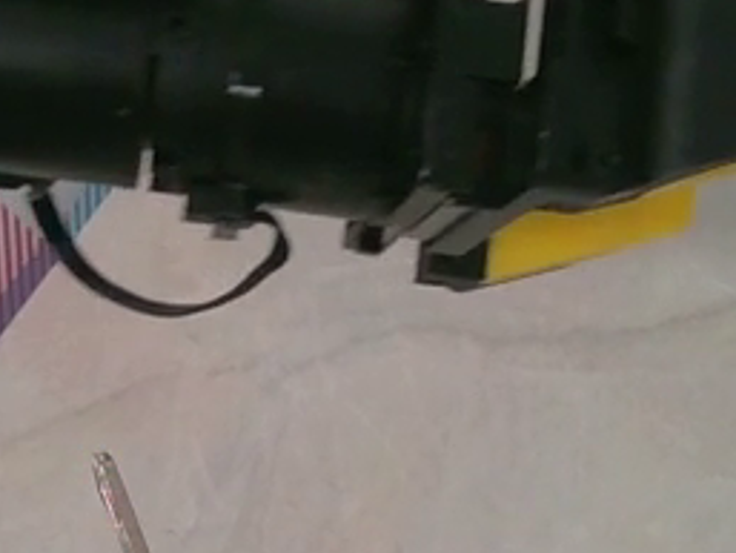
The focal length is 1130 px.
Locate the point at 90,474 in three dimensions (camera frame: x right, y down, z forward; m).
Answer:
(-0.144, 0.102, 0.565)

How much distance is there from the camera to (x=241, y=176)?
246 mm

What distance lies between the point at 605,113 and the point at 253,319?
376 mm

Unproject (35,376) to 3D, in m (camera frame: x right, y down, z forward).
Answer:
(-0.201, 0.060, 0.659)

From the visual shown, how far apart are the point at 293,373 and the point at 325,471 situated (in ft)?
0.215

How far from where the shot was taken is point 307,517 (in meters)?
0.463

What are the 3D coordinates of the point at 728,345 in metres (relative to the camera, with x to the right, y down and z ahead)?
(0.122, 0.024, 0.406)

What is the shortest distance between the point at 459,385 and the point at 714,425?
107 millimetres

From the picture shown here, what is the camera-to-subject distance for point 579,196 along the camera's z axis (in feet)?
0.699

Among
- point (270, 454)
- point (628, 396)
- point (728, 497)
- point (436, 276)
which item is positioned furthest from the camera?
point (270, 454)

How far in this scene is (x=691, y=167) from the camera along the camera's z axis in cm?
20.6

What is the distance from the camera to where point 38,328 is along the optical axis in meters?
0.696

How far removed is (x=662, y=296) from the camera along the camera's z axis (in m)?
0.435

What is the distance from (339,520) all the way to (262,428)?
0.077 metres

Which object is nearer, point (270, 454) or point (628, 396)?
point (628, 396)

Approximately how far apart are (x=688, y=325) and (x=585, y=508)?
0.078m

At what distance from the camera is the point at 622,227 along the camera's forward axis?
0.335 metres

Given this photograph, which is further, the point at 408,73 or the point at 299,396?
the point at 299,396

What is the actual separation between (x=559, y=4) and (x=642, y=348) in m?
0.226

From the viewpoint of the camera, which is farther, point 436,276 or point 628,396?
point 628,396

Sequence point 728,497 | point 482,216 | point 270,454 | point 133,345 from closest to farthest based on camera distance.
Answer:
1. point 482,216
2. point 728,497
3. point 270,454
4. point 133,345

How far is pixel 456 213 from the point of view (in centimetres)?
23.3

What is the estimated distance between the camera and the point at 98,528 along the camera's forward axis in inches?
20.96
